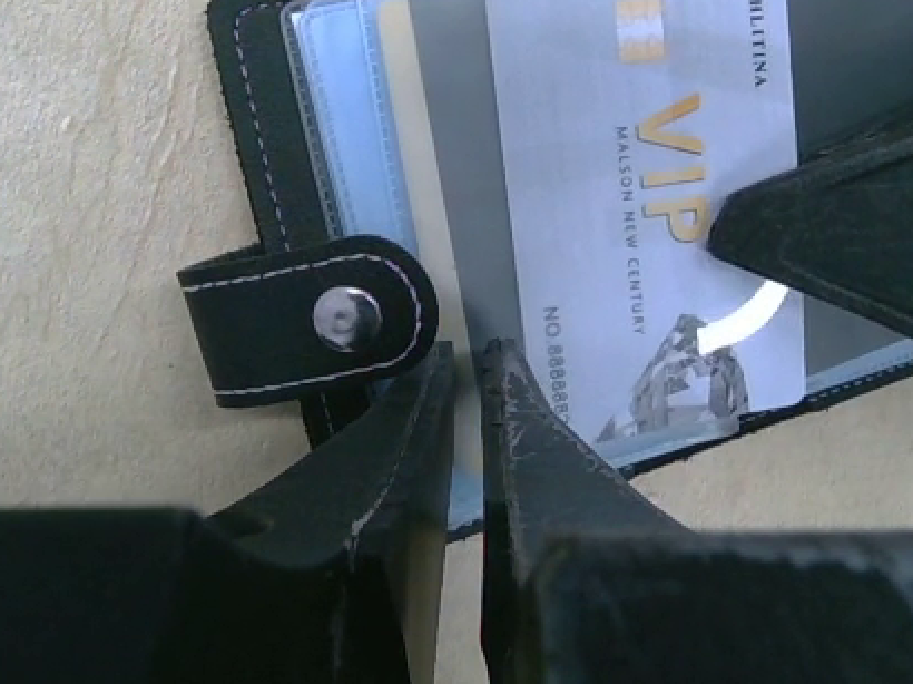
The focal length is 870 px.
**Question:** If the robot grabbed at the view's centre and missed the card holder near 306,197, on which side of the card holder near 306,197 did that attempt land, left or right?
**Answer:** Right.

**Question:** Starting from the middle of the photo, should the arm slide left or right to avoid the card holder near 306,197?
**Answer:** Right.

